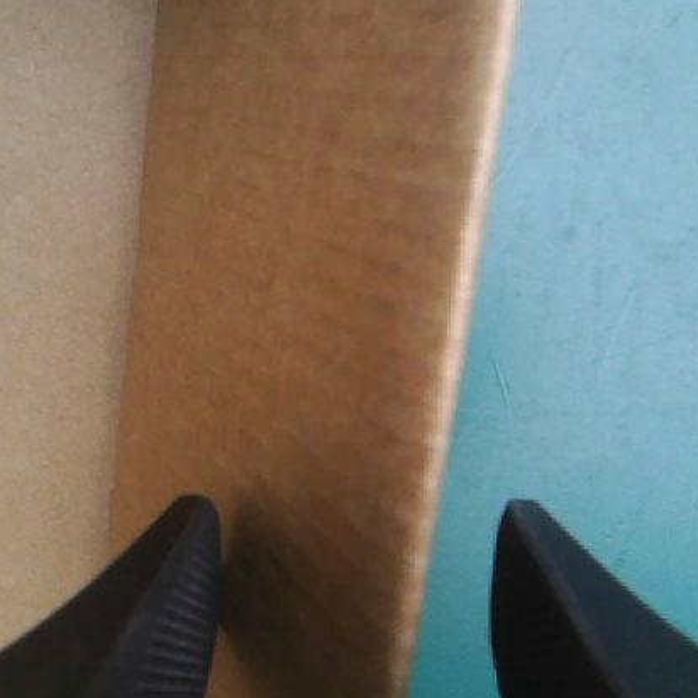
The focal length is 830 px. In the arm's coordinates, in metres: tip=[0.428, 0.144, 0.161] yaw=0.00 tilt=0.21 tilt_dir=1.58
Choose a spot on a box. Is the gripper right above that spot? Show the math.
Box: at (319, 227)
Going straight down, the gripper lands at: (358, 558)
Gap right in the picture ≈ -0.006 m
Gap up in the picture ≈ 0.048 m
Picture right, in the arm's axes = (cos(yaw), sin(yaw)) = (cos(0.00), sin(0.00)) = (1.000, 0.000)
Picture up, in the arm's axes = (-sin(yaw), cos(yaw)) = (0.000, 1.000)
Move = gap right × picture right + gap up × picture up = -0.006 × (1.000, 0.000) + 0.048 × (0.000, 1.000) = (-0.006, 0.048) m
Target = tip + move = (0.428, 0.144) + (-0.006, 0.048) = (0.422, 0.192) m
Distance to move = √((-0.006)² + 0.048²) = 0.048 m
Lined up (within 0.02 m)? 0.048 ≥ 0.02, so no
